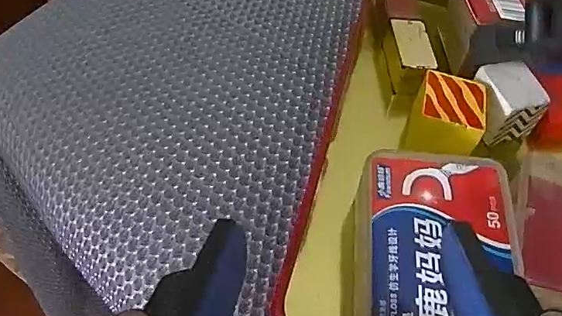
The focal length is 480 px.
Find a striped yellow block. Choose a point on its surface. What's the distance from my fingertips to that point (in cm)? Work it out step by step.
Where the fingertips would meet: pixel (345, 220), depth ≈ 13.1 cm
Striped yellow block: pixel (447, 121), depth ≈ 22.6 cm
Ahead = object depth - fingertip depth = 22.6 - 13.1 = 9.5 cm
Right of the fingertips ≈ 4.9 cm
Down from the fingertips ≈ -2.2 cm
Distance = √(ahead² + right² + down²) = √(9.5² + 4.9² + (-2.2)²) = 10.9 cm
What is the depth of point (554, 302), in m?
0.187
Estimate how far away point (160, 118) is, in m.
0.251
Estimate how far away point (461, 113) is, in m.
0.230
